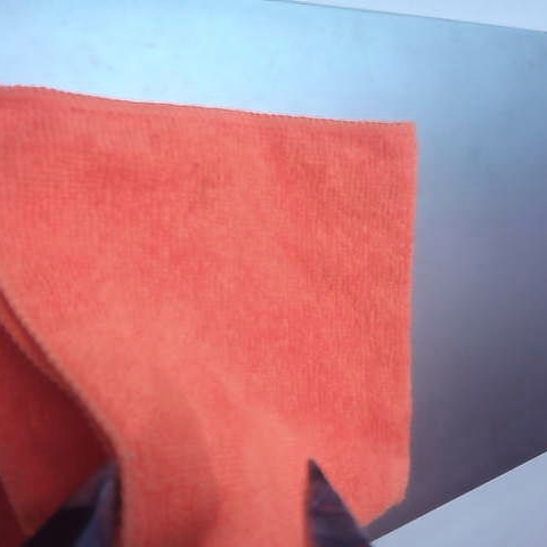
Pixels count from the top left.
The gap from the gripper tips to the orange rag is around 8.1 centimetres.
